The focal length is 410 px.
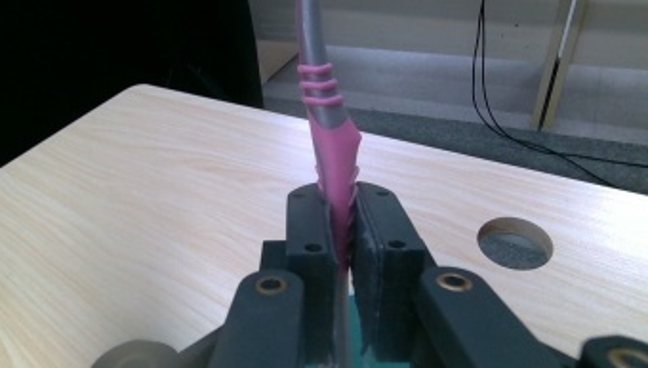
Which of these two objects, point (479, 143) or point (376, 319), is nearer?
point (376, 319)

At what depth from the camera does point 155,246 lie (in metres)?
0.35

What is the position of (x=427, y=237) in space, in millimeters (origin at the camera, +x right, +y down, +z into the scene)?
(79, 41, 322)

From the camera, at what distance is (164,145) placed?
1.548ft

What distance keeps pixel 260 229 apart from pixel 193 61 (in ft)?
3.12

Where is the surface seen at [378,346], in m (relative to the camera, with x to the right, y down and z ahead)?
(0.011, 0.033, 0.083)

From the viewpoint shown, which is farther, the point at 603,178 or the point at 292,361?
the point at 603,178

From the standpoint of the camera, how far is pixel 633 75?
1.54 metres

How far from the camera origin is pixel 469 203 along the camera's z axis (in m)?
0.34

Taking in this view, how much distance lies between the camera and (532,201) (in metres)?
0.34

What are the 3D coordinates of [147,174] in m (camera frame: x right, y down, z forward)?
(-0.190, -0.010, 0.434)

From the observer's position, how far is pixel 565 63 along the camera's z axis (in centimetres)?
131.5

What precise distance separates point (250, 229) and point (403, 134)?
4.483 feet

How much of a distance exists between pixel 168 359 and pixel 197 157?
1.346 ft

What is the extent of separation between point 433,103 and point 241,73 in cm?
82.9

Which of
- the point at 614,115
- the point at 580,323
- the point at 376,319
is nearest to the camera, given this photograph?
the point at 376,319

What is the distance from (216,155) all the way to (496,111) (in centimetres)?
144.3

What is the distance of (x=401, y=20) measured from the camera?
4.739 feet

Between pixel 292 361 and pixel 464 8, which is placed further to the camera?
pixel 464 8

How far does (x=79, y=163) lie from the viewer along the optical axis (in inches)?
18.49

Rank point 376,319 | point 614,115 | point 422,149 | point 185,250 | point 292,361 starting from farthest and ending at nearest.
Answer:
point 614,115 → point 422,149 → point 185,250 → point 376,319 → point 292,361

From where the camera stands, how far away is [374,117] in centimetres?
176.6

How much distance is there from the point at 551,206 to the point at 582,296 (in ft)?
0.27
